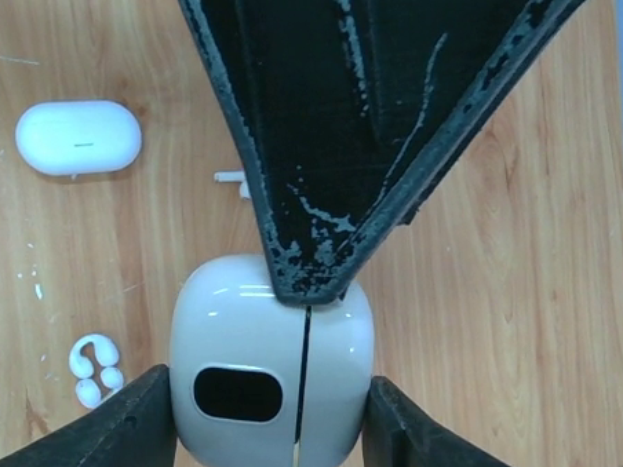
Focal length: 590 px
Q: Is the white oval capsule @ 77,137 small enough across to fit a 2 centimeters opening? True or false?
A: false
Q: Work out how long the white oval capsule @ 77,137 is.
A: 6.6 centimeters end to end.
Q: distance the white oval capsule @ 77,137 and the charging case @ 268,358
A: ~25.9 centimeters
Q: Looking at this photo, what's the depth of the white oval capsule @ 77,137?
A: About 32.6 centimeters from the camera.
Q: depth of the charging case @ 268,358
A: Approximately 11.9 centimeters.
